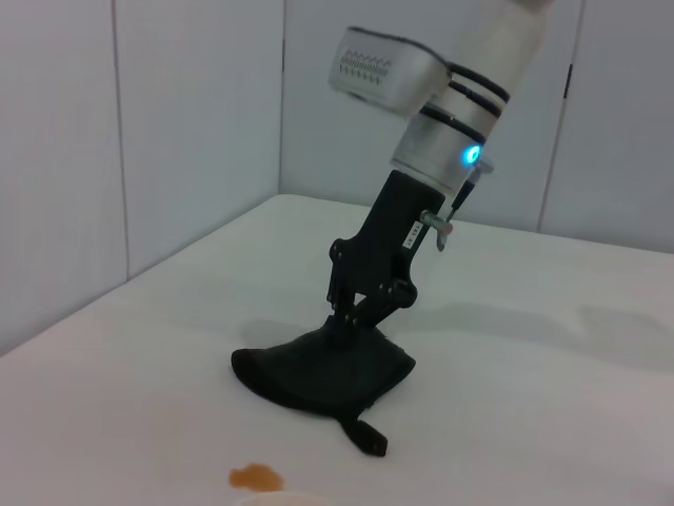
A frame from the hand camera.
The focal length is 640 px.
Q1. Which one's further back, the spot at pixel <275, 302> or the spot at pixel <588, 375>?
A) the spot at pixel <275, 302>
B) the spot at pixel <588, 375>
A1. A

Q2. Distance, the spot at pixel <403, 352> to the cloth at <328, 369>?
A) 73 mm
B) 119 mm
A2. A

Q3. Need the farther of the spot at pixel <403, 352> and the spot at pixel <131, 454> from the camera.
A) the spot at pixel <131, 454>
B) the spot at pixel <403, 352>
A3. B

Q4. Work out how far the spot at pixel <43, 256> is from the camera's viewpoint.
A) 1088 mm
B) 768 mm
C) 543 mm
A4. C

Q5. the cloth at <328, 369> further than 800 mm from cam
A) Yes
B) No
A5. B

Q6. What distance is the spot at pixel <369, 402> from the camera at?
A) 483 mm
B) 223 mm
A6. A

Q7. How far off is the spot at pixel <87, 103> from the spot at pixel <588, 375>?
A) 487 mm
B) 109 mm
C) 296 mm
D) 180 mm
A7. A

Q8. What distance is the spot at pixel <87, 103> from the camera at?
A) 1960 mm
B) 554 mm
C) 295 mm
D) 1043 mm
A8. B

